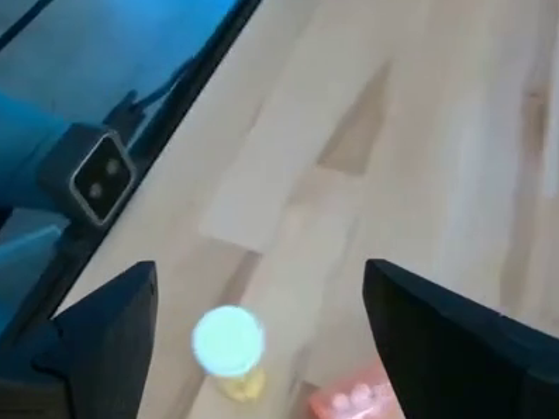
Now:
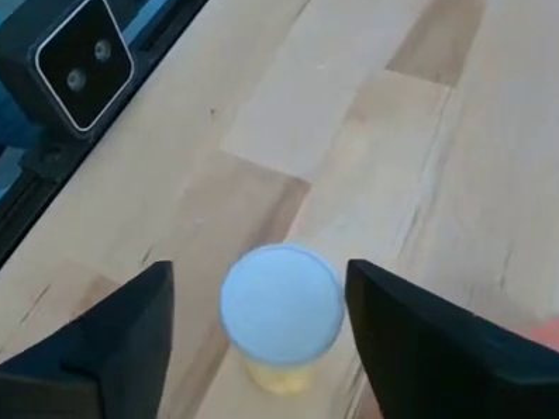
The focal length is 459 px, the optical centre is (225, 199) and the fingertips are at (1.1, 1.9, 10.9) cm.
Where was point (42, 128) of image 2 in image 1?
[72, 222]
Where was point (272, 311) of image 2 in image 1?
[223, 347]
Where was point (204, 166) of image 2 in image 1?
[186, 245]
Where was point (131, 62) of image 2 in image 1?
[132, 169]
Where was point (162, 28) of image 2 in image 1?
[154, 138]
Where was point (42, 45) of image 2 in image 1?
[75, 173]
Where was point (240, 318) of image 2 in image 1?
[205, 351]
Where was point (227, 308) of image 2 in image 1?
[197, 345]
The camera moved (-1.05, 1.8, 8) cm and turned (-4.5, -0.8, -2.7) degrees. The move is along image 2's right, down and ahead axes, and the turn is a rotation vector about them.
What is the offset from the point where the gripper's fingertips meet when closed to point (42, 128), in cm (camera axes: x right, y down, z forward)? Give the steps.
In image 1: (72, 222)
Lens distortion: small
Corrected for the turn = (72, 222) rotated by (4.5, 0.8, 2.7) degrees = (79, 179)
Disparity in y = 179 - 128 = 51 px
Pixels from centre = 179 - 199 = -20 px
Depth = (focal length * move down - pixels from centre * move ahead) / disparity = (459 * 1.8 - (-20) * 8) / 51 = (826.2 - (-160)) / 51 = 986.2 / 51 = 19.3 cm
Right of the camera = (x - centre x) * depth / focal length = (42 - 225) * 19.3 / 459 = -7.7 cm
Down from the camera = (y - centre y) * depth / focal length = (128 - 199) * 19.3 / 459 = -3.0 cm
Offset = (right, down, depth) - fingertips = (-7.7, -3.0, 19.3) - (1.1, 1.9, 10.9) = (-8.8, -4.9, 8.4) cm
If I closed now, would that point be between the fingertips? no
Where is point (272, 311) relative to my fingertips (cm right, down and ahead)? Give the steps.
In image 1: (223, 347)
Lens distortion: small
Corrected for the turn = (223, 347) rotated by (4.5, 0.8, 2.7) degrees = (223, 308)
Disparity in x = 223 - 272 = -49 px
Pixels from centre = 223 - 225 = -2 px
Depth = (focal length * move right - pixels from centre * move ahead) / disparity = (459 * (-1.05) - (-2) * 8) / (-49) = (-481.95 - (-16)) / (-49) = -465.95 / (-49) = 9.5 cm
Right of the camera = (x - centre x) * depth / focal length = (272 - 225) * 9.5 / 459 = 1.0 cm
Down from the camera = (y - centre y) * depth / focal length = (311 - 199) * 9.5 / 459 = 2.3 cm
Offset = (right, down, depth) - fingertips = (1.0, 2.3, 9.5) - (1.1, 1.9, 10.9) = (-0.1, 0.4, -1.4) cm
If I closed now, would that point be between the fingertips? yes
